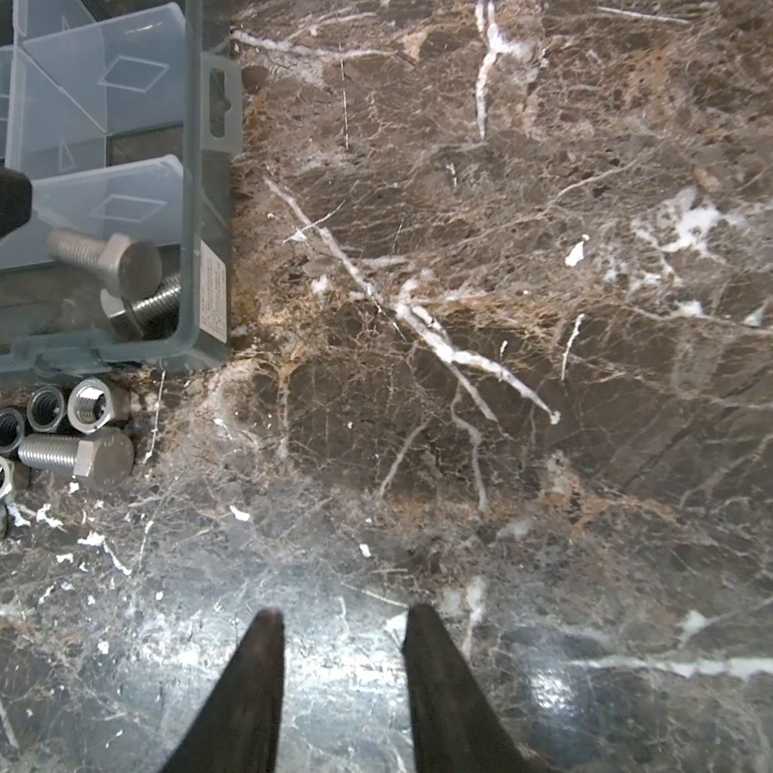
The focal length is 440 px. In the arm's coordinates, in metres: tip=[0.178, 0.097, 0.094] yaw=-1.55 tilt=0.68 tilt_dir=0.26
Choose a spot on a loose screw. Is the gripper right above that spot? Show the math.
Loose screw: pixel (76, 455)
Spot straight below the gripper: (382, 553)
Offset right in the image: about -0.129 m
Offset up in the image: about 0.039 m
Image right, in the arm's axes = (cos(yaw), sin(yaw)) = (cos(-1.55), sin(-1.55)) = (0.021, -1.000)
Image up, in the arm's axes = (-sin(yaw), cos(yaw)) = (1.000, 0.021)
Move = offset right * image right + offset up * image up = -0.129 * (0.021, -1.000) + 0.039 * (1.000, 0.021) = (0.036, 0.130) m
Goal = tip + move = (0.178, 0.097) + (0.036, 0.130) = (0.214, 0.227) m
Length of the move = sqrt(0.036^2 + 0.130^2) = 0.135 m
Lined up (within 0.02 m)? 0.135 >= 0.02, so no
